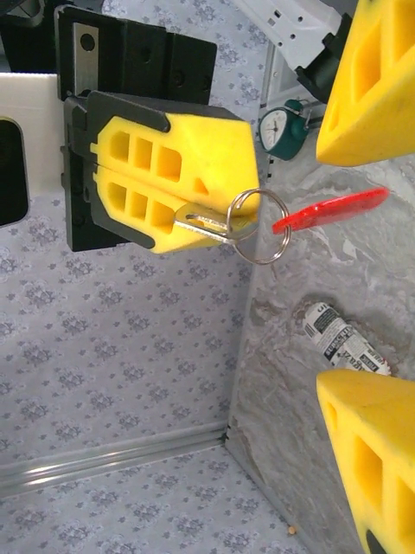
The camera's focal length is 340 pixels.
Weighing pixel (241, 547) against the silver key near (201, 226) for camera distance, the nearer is the silver key near (201, 226).
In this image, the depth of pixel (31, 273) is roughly 61.1 centimeters.
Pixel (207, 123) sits 11.2 centimeters from the camera.
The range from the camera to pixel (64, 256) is 63.1 centimeters.
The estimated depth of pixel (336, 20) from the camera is 38.7 centimeters.
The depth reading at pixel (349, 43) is 6.9 centimeters.
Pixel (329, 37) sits 38.5 centimeters from the camera.
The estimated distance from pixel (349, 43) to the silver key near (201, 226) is 5.9 centimeters.
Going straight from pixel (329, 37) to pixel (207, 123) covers 37.7 centimeters.
